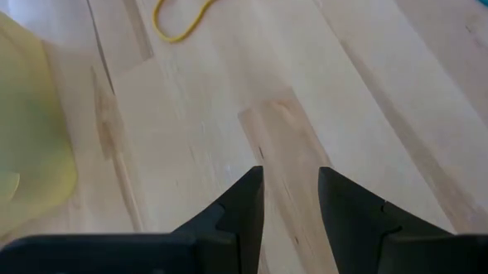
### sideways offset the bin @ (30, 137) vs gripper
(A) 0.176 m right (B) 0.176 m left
(B)

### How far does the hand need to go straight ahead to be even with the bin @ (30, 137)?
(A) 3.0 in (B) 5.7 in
(A)

